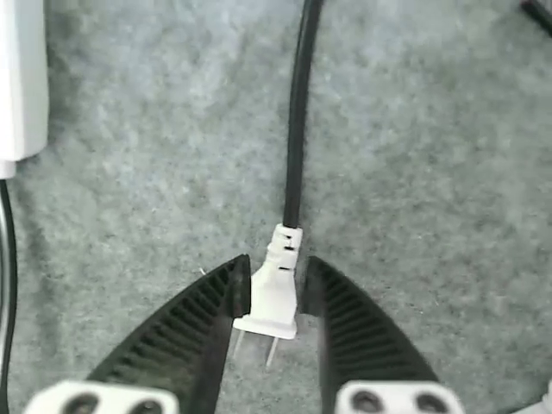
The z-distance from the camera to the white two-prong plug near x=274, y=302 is fourteen centimetres.
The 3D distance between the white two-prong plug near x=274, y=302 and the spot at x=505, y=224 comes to nine centimetres.
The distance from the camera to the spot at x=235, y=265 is twelve centimetres.
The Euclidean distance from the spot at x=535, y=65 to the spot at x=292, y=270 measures eleven centimetres.
